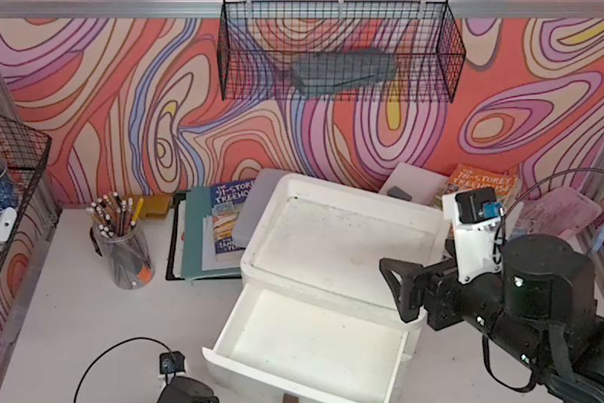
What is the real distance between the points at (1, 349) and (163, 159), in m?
0.484
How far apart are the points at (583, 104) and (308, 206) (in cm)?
61.0
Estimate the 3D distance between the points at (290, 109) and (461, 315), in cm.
65.3
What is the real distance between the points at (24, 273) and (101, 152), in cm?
28.7
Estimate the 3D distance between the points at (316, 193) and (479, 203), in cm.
38.2
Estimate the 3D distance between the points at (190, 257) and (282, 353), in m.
0.372
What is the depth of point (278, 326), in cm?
83.7
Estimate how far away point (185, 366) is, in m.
0.796
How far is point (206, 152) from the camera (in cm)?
116.6
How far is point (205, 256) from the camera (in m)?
1.102
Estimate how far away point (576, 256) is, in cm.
46.1
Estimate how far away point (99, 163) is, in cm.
117.6
